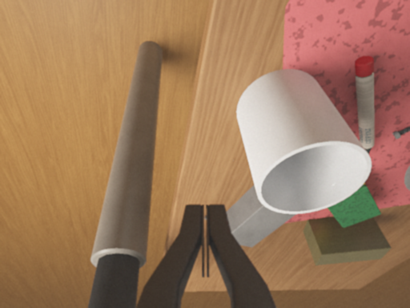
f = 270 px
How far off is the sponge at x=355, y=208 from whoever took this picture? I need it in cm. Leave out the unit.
37.0
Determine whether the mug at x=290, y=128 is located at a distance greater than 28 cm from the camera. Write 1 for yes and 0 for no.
0
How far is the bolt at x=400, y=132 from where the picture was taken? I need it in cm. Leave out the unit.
30.5
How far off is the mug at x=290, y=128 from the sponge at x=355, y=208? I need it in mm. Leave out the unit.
248
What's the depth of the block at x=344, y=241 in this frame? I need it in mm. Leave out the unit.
407
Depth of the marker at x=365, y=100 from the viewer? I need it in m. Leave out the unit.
0.259
